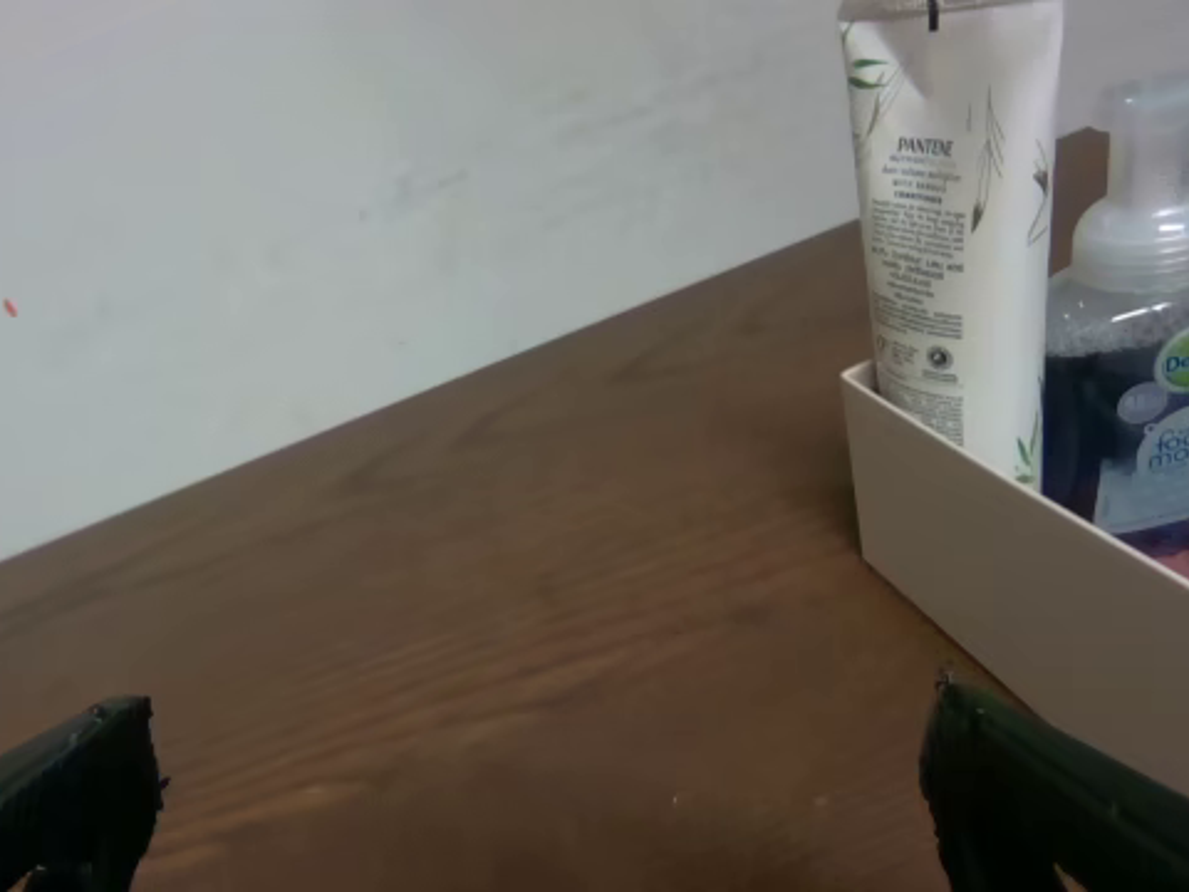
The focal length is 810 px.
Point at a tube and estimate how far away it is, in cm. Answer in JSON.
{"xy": [949, 60], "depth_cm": 21.5}
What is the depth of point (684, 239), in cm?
62.8
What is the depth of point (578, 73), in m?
0.554
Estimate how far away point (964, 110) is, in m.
0.214
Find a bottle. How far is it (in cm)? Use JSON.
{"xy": [1170, 301], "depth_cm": 24.6}
